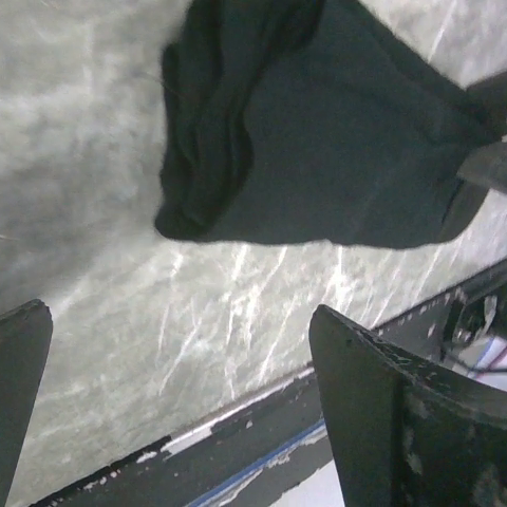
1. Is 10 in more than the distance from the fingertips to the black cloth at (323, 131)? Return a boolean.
true
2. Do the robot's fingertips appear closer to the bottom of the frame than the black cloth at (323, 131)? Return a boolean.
true
